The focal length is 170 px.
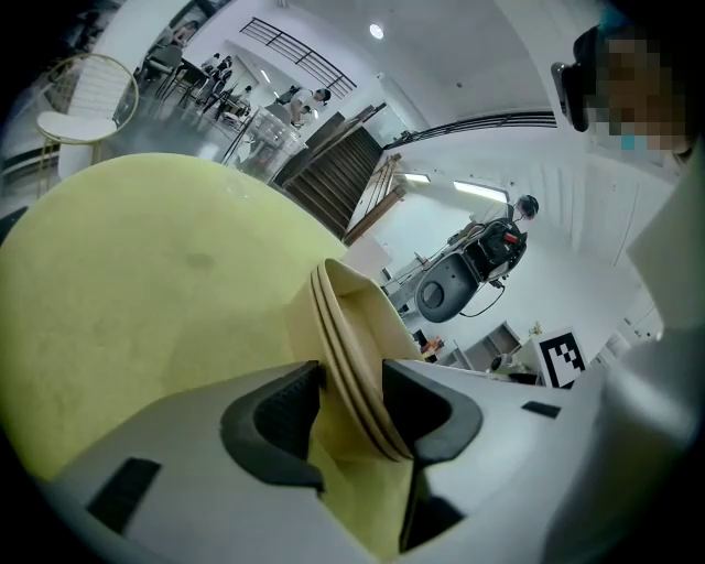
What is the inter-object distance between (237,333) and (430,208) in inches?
166.81

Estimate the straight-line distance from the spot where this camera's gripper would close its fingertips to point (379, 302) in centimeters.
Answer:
7.2

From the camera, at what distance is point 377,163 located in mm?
4301

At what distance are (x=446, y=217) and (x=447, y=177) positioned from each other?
3.370 feet

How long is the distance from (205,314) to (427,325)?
8.061 feet

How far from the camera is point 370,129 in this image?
4.759 metres

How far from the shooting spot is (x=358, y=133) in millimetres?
4057

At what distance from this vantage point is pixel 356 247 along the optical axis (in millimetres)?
345

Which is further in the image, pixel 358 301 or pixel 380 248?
pixel 380 248

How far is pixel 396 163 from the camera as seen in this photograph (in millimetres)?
3605

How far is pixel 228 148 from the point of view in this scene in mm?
1393

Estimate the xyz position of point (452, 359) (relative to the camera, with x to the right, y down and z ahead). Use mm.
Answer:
(1034, 809, 1482)

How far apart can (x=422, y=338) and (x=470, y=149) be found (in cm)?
292.9

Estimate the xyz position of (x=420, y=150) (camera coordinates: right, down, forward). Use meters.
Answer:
(1.482, -2.871, 2.928)

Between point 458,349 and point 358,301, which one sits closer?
point 358,301

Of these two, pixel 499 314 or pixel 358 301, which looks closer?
pixel 358 301

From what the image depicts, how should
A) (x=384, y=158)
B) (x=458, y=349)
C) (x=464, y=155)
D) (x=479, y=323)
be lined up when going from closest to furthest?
(x=458, y=349)
(x=479, y=323)
(x=464, y=155)
(x=384, y=158)

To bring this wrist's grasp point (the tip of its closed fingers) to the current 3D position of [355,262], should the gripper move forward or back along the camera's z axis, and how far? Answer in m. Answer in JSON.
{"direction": "forward", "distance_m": 0.228}

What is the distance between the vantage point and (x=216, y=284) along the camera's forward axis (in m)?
0.108

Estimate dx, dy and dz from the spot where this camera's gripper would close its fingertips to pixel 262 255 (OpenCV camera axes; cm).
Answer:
(-11.1, -8.4, 6.8)

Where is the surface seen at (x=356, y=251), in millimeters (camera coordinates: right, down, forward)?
(8, -62, 339)

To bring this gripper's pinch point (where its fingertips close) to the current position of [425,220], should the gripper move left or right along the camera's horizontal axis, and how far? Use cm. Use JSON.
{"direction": "right", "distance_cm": 162.1}

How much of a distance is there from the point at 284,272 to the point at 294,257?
1.87 inches

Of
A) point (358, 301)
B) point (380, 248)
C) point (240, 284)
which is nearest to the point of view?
point (240, 284)

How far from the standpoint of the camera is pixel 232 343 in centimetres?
9.3

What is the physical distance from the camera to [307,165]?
8.062ft

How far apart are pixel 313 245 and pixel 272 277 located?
0.531ft
